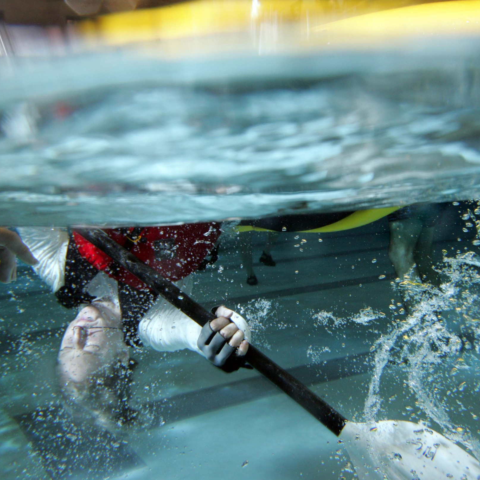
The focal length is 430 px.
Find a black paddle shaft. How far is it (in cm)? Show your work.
Location: (205, 317)
Edges: (76, 228), (343, 426)
Size in the image = √((343 - 76)² + (426 - 228)²) = 332 px
True size ≈ 75.0 cm
Distance = focal length × true size / size in the image = 430 × 75.0 / 332 = 97.1 cm
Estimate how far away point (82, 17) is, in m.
0.44
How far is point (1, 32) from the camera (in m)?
0.43
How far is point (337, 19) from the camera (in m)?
0.45
